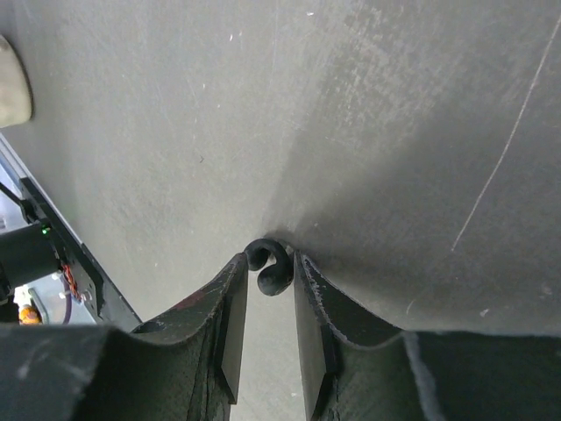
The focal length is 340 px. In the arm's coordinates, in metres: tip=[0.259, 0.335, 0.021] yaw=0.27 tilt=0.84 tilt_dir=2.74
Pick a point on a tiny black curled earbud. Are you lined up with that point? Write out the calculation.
Tiny black curled earbud: at (270, 267)
Where the gripper would land if it went straight down: (279, 255)
Offset right in the picture ~ -0.003 m
Offset up in the picture ~ -0.006 m
Picture right, in the arm's axes = (cos(yaw), sin(yaw)) = (cos(0.27), sin(0.27)) = (0.964, 0.267)
Picture up, in the arm's axes = (-sin(yaw), cos(yaw)) = (-0.267, 0.964)
Move = offset right * picture right + offset up * picture up = -0.003 * (0.964, 0.267) + (-0.006) * (-0.267, 0.964) = (-0.001, -0.007) m
Target = tip + move = (0.259, 0.335) + (-0.001, -0.007) = (0.258, 0.328) m
Length of the move = sqrt((-0.001)**2 + (-0.007)**2) = 0.007 m
Lined up (within 0.02 m)? 0.007 < 0.02, so yes
